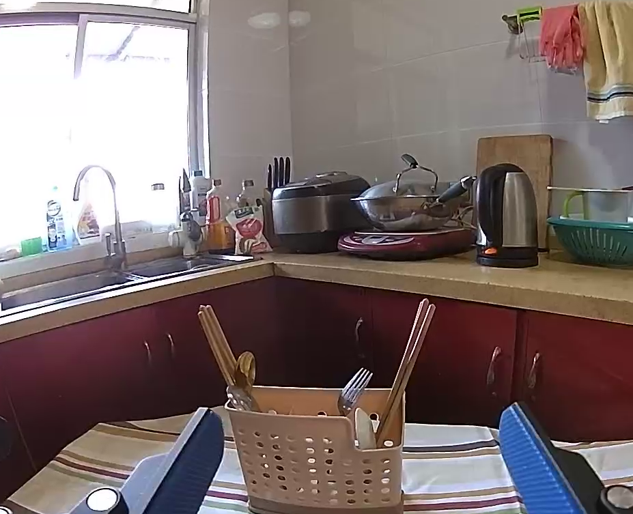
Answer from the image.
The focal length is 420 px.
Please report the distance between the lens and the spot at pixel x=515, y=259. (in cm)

86.2cm

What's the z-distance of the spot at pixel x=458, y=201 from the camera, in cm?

114.3cm

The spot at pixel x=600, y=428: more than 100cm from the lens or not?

No

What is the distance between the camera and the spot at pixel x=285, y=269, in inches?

46.4in

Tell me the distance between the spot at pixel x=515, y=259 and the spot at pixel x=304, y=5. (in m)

1.679m

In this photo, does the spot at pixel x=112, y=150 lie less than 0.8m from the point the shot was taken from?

No

